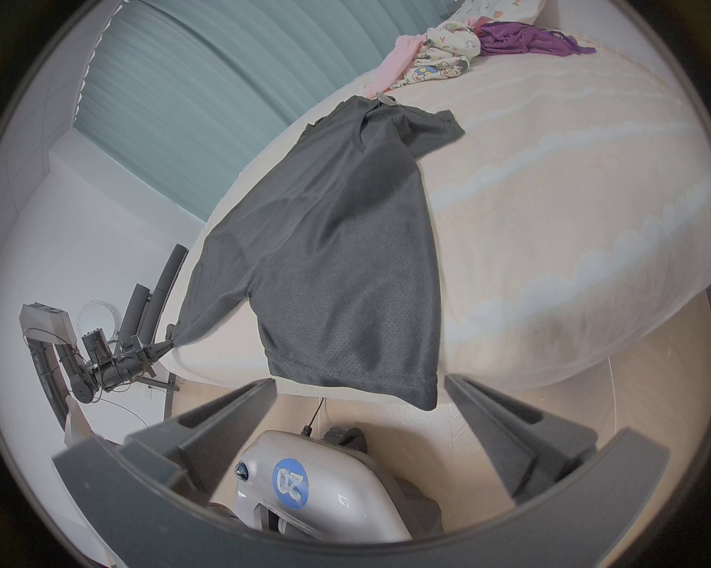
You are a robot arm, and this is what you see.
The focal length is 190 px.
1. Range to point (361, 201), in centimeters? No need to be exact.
It's 13 cm away.
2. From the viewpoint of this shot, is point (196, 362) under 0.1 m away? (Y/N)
N.
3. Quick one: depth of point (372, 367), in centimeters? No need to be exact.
Approximately 9 cm.
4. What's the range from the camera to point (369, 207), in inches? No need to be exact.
Its depth is about 5 in.
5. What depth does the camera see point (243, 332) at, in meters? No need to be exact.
About 0.18 m from the camera.
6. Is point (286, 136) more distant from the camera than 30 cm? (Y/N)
Y.
